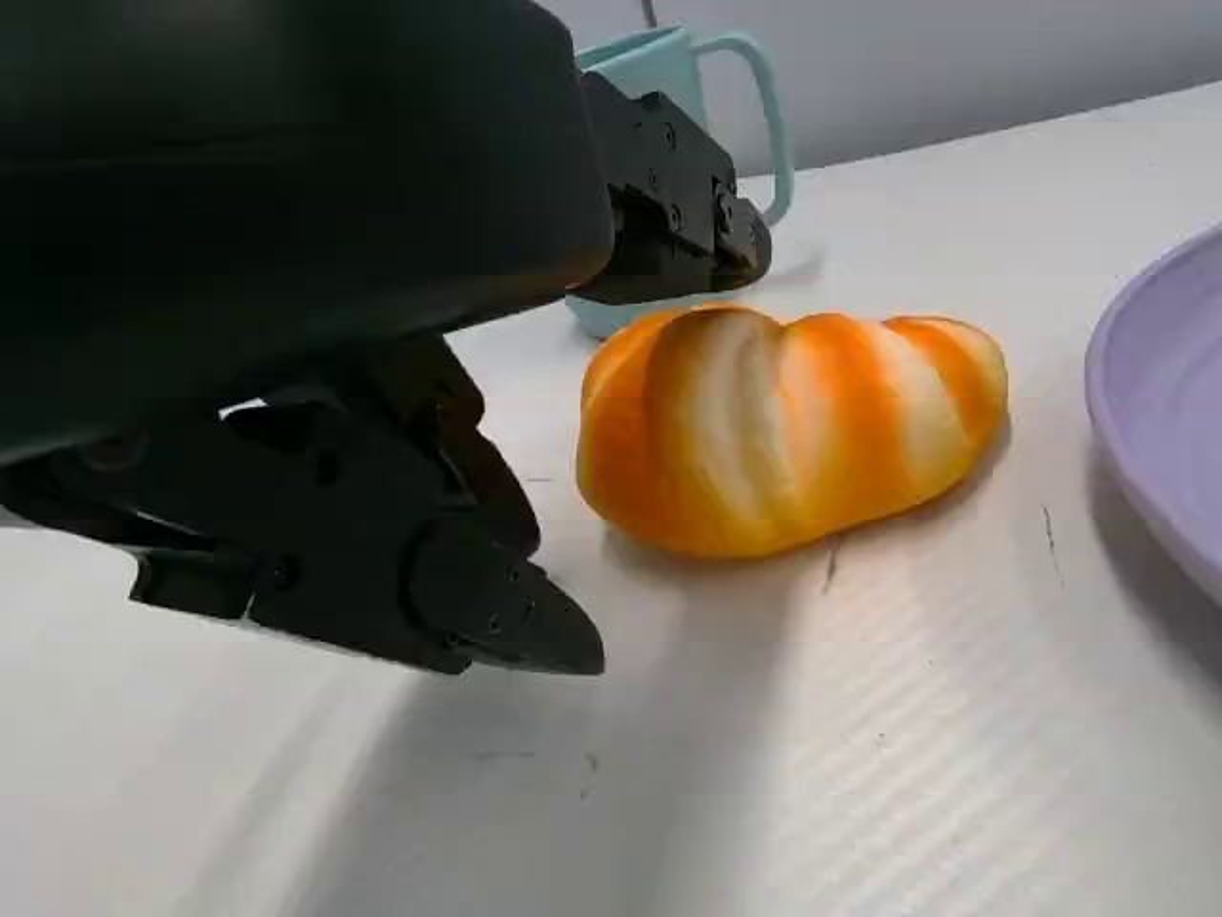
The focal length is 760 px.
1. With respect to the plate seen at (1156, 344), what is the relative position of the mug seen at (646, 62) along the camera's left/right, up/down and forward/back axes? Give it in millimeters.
116 mm to the left / 102 mm up / 69 mm forward
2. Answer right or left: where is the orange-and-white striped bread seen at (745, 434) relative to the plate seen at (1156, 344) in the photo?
left
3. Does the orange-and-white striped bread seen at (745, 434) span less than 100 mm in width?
yes
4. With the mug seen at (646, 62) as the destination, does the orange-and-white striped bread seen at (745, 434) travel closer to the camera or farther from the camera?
farther
